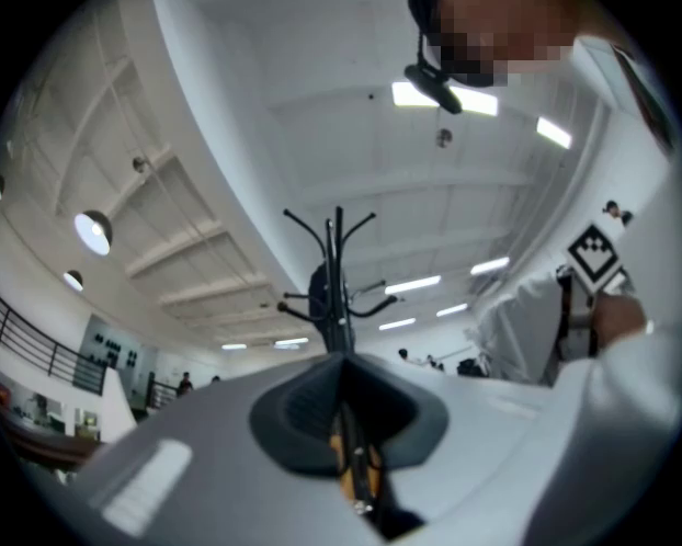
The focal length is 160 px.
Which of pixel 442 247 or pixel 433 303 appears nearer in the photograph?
pixel 442 247

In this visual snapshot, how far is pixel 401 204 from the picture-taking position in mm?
2075

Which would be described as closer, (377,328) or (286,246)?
(286,246)

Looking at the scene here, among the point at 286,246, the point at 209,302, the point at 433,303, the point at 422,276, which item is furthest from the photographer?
the point at 433,303

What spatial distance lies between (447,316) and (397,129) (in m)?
4.747

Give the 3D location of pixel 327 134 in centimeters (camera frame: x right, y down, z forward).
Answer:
(-13.5, -138.7, 136.5)

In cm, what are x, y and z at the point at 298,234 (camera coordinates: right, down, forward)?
(-43.4, -40.2, 164.9)

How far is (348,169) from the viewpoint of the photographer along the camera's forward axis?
1.672 metres

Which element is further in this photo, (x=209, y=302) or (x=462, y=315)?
(x=462, y=315)

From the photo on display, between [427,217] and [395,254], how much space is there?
0.758 meters

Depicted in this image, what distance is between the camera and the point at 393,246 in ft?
8.567

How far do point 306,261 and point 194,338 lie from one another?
3.391 meters

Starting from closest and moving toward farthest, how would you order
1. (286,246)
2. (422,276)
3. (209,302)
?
(286,246)
(209,302)
(422,276)

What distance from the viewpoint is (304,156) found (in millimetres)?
1501

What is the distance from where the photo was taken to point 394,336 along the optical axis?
4.103 m

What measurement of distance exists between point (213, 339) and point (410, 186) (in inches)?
198.91

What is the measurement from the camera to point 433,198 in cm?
204.1

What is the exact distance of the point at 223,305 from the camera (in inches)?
105.97

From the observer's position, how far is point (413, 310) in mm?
3974

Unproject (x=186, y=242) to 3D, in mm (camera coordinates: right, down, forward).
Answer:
(-2040, -402, 1706)

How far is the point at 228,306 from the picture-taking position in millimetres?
2736

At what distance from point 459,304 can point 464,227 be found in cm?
264.7

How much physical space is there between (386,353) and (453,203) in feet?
11.841
